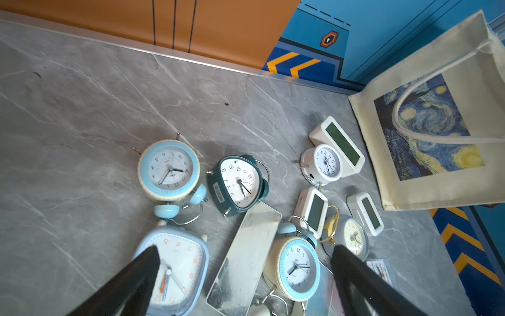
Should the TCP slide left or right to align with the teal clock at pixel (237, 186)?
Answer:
left
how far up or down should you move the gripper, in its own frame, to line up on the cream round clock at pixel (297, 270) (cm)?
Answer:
down by 19.1 cm
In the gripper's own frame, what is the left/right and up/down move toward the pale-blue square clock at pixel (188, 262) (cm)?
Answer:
left by 7.7 cm and down by 13.5 cm
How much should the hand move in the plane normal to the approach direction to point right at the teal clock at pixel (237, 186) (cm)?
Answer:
left by 1.6 cm and down by 8.3 cm
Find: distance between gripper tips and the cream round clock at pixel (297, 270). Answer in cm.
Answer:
approx. 23.5 cm
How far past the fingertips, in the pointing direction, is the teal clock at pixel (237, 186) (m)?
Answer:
approx. 0.173 m
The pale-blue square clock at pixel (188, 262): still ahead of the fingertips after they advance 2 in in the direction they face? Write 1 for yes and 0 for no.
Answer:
1
